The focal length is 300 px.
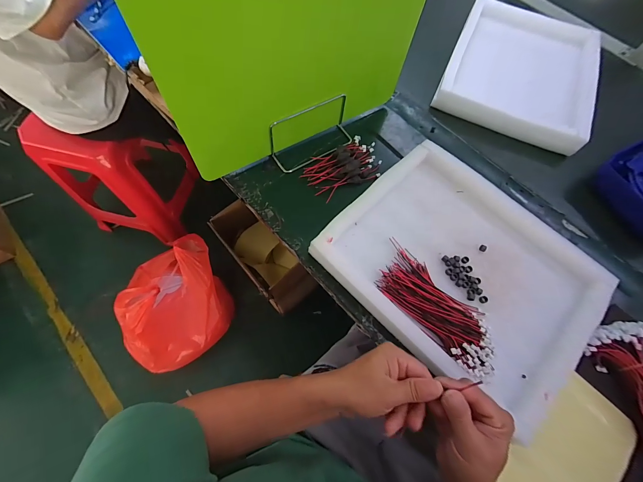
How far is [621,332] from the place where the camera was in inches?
14.85

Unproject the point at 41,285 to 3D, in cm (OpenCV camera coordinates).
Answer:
(-104.5, 16.5, 111.8)

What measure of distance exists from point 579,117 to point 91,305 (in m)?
1.526

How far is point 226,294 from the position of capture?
109.3cm

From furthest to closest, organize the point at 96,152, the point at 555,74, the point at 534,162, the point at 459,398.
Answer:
the point at 96,152 → the point at 555,74 → the point at 534,162 → the point at 459,398

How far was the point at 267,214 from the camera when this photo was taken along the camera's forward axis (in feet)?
1.617

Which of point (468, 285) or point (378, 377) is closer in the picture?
point (378, 377)

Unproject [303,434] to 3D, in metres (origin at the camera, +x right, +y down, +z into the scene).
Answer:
(-0.027, 0.294, 0.456)

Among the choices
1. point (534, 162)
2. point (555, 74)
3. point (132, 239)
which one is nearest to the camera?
point (534, 162)

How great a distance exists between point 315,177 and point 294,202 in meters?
0.061

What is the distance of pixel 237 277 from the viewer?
109.9 centimetres

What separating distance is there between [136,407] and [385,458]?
36.3cm

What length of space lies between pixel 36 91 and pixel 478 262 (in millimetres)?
957

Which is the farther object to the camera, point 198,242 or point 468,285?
point 198,242

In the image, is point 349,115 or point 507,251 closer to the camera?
point 507,251

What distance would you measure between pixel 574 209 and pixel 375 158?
0.360 meters

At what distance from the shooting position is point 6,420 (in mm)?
954

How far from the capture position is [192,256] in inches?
37.08

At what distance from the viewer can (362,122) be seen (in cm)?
59.6

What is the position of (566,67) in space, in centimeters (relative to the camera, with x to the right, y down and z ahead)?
(53.2, -37.6, 65.3)

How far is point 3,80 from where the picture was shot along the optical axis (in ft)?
2.089

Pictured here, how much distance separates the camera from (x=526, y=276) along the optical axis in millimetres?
452

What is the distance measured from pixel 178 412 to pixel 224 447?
6.2 cm
